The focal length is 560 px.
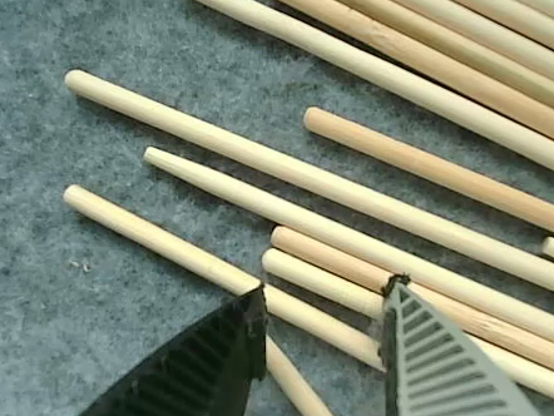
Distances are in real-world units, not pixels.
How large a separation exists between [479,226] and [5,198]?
0.117 m

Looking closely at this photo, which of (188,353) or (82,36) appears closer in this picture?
(188,353)

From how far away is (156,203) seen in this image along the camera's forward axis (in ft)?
0.461

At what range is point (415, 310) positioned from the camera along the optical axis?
0.115 m

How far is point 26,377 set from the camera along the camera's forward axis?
5.62 inches

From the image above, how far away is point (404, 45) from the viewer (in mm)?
131

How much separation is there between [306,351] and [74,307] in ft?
0.194

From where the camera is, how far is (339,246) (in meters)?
0.131

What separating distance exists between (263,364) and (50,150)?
76 millimetres

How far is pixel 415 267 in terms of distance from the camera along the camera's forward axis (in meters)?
0.128

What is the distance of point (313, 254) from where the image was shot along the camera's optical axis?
0.430 feet

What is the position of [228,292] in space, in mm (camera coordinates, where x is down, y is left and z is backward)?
(21, 12, -137)

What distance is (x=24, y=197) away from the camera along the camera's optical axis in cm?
14.5

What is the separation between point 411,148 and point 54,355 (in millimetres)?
101

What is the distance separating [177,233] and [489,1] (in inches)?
3.55

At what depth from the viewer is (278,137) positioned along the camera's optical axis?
13.8 centimetres

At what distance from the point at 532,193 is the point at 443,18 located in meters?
0.045

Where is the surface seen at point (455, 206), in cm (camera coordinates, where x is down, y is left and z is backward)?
(0.0, -4.2, -13.2)

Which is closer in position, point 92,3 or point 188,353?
point 188,353

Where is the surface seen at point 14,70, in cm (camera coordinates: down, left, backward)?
(-3.5, 6.7, -14.7)
